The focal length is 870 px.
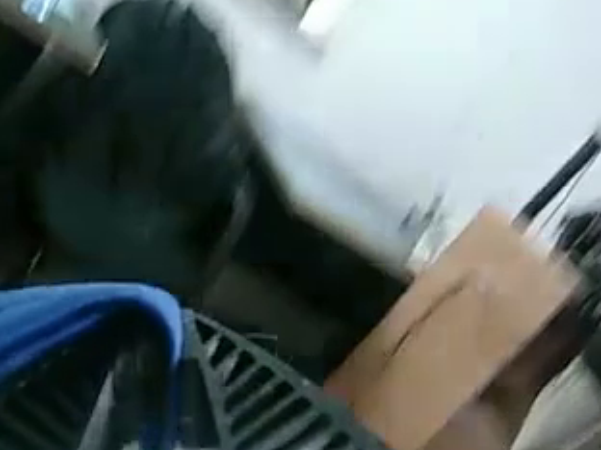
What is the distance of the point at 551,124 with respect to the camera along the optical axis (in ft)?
10.162

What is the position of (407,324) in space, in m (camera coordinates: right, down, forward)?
(0.248, 0.232, 2.073)

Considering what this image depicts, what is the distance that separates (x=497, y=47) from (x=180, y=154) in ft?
4.434

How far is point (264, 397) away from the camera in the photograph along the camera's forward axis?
109 millimetres

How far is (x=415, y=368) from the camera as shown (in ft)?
6.602

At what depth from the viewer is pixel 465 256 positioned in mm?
2010

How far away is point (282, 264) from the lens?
2.369 m

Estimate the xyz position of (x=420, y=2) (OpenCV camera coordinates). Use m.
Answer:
(0.405, -0.753, 2.972)

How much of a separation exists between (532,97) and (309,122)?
768 millimetres

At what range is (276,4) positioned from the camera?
2.955 metres

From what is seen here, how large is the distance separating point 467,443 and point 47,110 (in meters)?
1.304

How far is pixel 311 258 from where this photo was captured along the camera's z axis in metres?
2.363

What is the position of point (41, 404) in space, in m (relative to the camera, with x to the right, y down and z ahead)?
(-0.032, 0.022, 0.104)

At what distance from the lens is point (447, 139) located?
311.7cm

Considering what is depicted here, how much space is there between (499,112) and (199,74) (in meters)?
1.279

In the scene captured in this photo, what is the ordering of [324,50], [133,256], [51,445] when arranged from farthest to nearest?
[324,50] → [133,256] → [51,445]

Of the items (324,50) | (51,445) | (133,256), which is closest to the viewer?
(51,445)

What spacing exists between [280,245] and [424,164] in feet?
3.170

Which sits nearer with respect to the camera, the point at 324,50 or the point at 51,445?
the point at 51,445

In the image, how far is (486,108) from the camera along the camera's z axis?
308.8cm

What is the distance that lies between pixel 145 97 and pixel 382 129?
3.806 feet

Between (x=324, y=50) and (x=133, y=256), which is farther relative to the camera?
(x=324, y=50)
